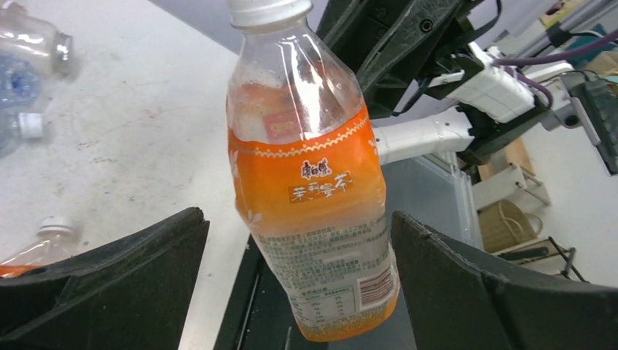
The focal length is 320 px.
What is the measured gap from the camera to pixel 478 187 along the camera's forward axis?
91.75 inches

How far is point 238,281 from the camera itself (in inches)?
18.04

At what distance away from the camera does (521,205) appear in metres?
2.14

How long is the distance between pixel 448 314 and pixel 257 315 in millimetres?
409

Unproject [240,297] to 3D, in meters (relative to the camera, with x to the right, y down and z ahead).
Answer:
(-0.095, 0.169, 0.448)

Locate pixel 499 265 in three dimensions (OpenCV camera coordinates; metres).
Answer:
(0.050, 0.022, 0.081)

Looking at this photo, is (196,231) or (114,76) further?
(114,76)

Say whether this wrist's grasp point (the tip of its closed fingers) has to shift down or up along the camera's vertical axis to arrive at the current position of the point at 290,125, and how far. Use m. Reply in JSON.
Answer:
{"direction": "up", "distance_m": 0.035}

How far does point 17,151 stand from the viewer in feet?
1.28

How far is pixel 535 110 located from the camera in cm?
44.7

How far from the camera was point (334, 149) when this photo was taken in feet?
0.36

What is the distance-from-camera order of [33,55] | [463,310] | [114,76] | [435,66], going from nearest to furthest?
[463,310] → [435,66] → [33,55] → [114,76]

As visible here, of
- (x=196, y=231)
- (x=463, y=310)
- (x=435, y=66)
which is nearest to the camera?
(x=463, y=310)

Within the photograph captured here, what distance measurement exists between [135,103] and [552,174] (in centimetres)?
261.0

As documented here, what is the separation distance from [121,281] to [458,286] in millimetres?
88

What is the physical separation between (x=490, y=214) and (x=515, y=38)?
1.74 meters

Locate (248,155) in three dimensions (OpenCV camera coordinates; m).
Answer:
(-0.021, -0.008, 0.112)

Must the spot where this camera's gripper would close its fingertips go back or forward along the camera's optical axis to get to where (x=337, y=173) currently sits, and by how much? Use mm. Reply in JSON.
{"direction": "back", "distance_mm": 38}

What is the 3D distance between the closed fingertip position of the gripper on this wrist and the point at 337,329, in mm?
61

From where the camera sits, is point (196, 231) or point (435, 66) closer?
point (196, 231)

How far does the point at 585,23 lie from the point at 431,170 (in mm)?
448

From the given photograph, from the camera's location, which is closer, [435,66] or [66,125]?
[435,66]

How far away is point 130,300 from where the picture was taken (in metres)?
0.09

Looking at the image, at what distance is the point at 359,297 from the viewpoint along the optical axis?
0.474 ft

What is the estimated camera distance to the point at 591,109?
1.565 feet

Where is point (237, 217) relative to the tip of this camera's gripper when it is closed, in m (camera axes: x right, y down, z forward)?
(-0.106, 0.045, 0.357)

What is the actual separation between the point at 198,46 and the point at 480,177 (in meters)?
2.40
